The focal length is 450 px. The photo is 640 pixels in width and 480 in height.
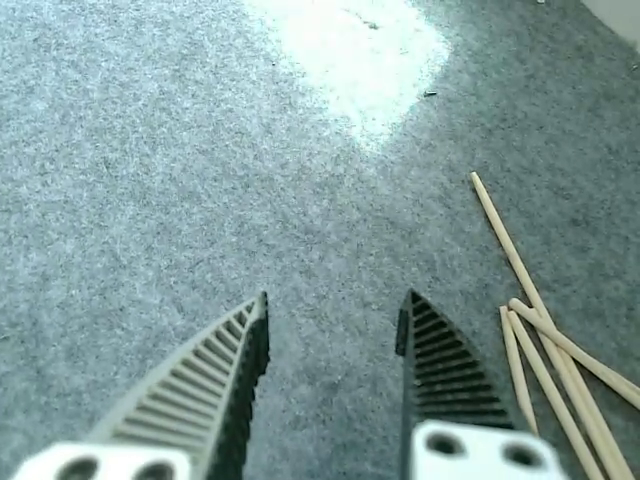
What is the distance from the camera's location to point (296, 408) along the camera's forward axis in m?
0.183

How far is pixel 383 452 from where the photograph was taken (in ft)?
0.608

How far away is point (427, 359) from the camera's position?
4.03 inches

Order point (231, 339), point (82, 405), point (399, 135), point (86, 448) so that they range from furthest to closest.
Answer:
point (399, 135), point (82, 405), point (231, 339), point (86, 448)

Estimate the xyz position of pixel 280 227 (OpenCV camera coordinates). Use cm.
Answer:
(-1.5, -0.5, 21.5)

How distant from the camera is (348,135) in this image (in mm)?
250

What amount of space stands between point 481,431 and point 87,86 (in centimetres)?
23.9

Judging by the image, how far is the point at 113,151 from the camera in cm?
21.9

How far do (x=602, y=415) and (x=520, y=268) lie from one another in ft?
0.246

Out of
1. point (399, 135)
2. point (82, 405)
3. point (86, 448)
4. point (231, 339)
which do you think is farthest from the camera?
point (399, 135)

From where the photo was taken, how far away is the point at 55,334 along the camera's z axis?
0.588ft

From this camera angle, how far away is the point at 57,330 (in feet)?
0.590

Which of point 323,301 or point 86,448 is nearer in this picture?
point 86,448

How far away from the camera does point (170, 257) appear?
20.1 cm

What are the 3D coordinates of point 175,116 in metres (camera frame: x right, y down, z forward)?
(-0.071, -0.064, 0.239)

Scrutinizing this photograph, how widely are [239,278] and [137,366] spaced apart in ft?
0.175

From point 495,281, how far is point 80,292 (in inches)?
7.48

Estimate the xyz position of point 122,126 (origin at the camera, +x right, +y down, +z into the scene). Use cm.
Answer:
(-9.4, -5.5, 22.7)

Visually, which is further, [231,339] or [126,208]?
[126,208]

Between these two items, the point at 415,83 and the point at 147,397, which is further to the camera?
the point at 415,83

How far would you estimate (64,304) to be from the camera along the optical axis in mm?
184

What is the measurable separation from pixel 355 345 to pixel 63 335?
117mm

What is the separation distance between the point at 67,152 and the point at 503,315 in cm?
21.9
